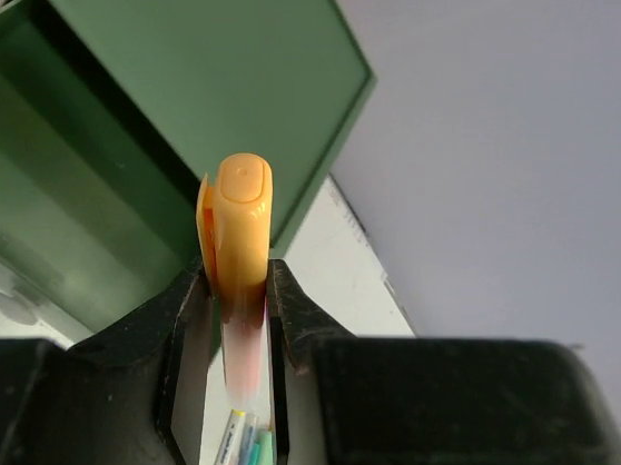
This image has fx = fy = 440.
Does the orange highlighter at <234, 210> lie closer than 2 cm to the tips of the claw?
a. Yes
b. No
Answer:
b.
